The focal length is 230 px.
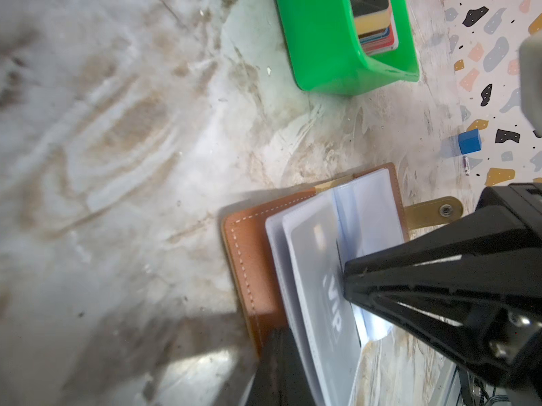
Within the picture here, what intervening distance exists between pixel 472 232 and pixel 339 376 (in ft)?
0.303

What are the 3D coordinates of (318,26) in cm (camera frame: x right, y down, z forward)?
(2.3, -7.7, 10.8)

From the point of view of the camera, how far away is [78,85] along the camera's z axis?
69mm

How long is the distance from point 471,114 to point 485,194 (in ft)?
1.953

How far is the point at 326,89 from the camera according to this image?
137 millimetres

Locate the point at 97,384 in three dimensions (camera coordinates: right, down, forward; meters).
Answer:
(-0.047, 0.046, 0.062)

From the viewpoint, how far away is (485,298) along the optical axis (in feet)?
0.269

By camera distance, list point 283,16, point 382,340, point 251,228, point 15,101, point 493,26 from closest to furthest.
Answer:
point 15,101 < point 251,228 < point 283,16 < point 382,340 < point 493,26

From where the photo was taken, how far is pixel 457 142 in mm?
438

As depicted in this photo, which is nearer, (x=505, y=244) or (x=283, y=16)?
(x=505, y=244)

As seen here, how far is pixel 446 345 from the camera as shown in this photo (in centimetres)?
10.3

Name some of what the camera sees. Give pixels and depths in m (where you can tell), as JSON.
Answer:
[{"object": "small green tray", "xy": [324, 52], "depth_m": 0.110}, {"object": "credit cards", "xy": [376, 35]}, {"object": "tan leather card holder", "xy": [250, 253], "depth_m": 0.093}]

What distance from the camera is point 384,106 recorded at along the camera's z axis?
216 mm

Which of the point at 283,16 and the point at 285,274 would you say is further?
the point at 283,16

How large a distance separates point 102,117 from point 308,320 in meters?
0.103

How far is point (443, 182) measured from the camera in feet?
1.074

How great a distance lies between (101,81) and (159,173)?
0.096ft

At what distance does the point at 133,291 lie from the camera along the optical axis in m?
0.070
